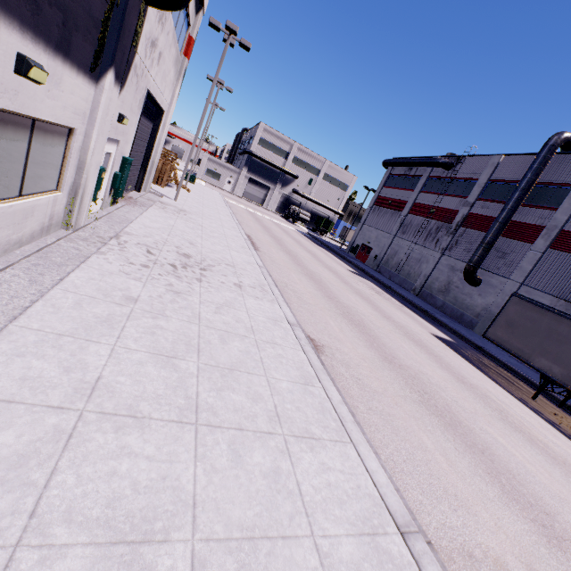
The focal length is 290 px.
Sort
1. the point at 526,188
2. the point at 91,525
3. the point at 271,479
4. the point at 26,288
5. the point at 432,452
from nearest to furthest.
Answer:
the point at 91,525 < the point at 271,479 < the point at 26,288 < the point at 432,452 < the point at 526,188

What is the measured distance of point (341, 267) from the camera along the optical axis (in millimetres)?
26828

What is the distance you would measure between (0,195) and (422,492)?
27.8 ft

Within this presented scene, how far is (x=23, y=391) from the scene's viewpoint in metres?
3.04

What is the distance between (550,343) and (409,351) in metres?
7.21

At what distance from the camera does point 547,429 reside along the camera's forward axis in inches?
396

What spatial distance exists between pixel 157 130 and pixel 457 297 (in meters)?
26.5

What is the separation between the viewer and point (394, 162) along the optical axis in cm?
3828

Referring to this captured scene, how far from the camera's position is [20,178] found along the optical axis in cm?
513

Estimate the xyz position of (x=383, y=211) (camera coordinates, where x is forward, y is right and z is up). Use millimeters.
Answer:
(39625, 13559, 10340)

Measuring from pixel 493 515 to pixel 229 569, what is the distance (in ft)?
16.1

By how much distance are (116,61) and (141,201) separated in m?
9.03

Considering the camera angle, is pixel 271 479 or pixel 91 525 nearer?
pixel 91 525

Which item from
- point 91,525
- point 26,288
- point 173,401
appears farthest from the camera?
point 26,288

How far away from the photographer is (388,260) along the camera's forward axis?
3556cm

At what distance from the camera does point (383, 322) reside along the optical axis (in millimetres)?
14016

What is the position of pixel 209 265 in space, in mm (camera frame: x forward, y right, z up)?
(9555, -2553, 672)

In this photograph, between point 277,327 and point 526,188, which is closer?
point 277,327

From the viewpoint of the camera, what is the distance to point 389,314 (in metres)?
16.5

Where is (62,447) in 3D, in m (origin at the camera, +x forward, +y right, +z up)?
(2.71, -2.12, -1.54)

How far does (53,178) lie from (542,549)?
1151cm

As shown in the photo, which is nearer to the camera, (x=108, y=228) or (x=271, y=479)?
(x=271, y=479)

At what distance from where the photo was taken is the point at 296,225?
57.8m
